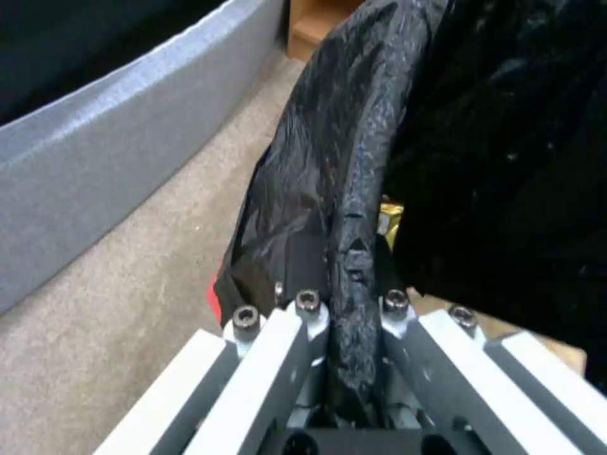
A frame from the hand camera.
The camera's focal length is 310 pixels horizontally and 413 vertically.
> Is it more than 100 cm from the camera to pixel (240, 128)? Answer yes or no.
no
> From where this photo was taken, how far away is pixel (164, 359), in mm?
443 mm
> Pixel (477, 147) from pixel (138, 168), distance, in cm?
51.3 cm
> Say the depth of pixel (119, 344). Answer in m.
0.446 m
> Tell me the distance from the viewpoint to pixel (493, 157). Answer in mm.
210 mm
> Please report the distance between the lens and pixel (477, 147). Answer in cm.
20.9 cm
